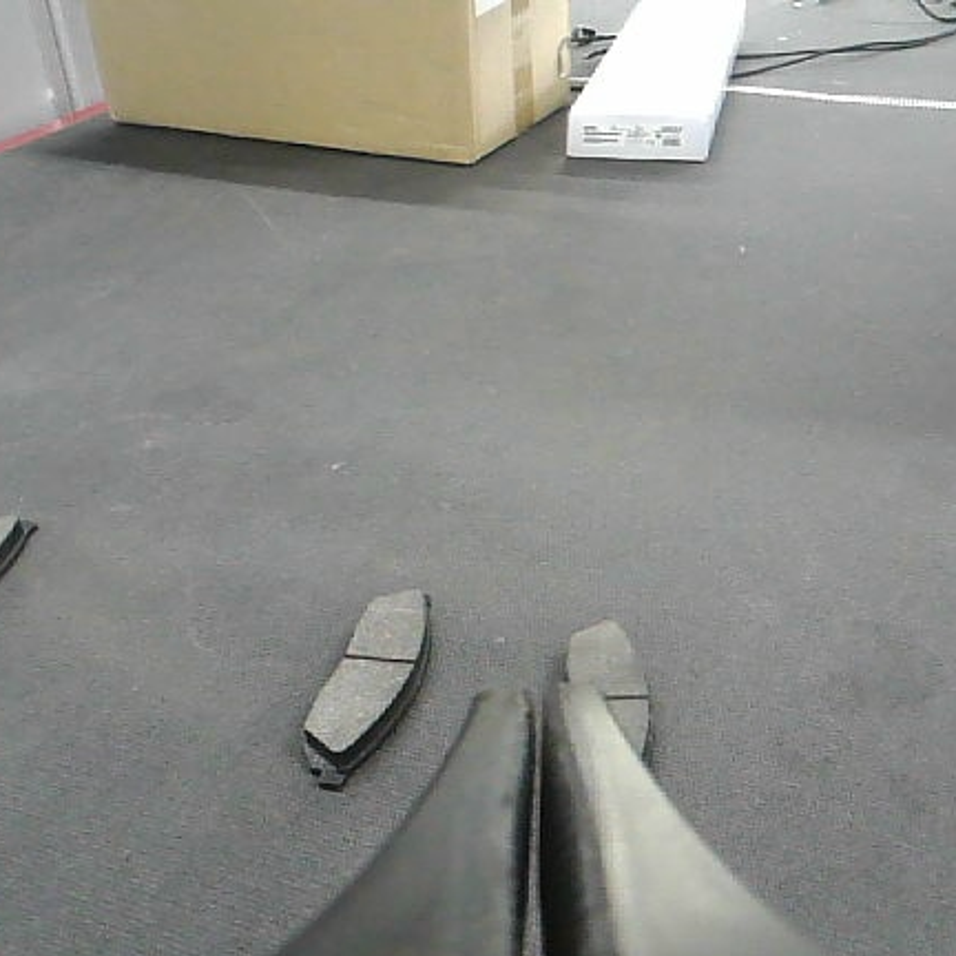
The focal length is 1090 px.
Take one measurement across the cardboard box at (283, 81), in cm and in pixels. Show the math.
Real size ≈ 50.6 cm
Edges: (105, 81), (567, 81)
Size in the image = 567 − 105 = 462 px
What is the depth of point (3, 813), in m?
0.43
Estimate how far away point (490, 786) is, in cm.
9.3
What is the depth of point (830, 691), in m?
0.47
